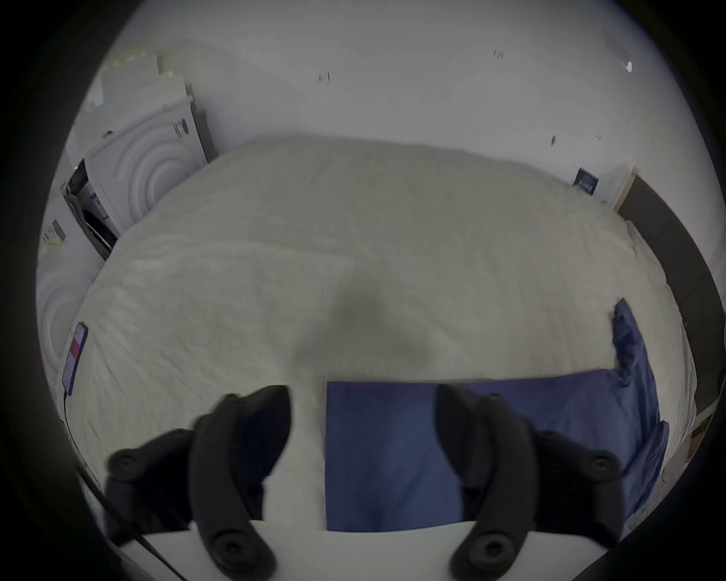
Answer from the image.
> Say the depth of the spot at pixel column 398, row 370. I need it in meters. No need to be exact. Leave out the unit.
0.19
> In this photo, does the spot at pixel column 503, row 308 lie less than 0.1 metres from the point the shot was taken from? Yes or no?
No.
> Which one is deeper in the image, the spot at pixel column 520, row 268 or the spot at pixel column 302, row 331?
spot at pixel column 520, row 268
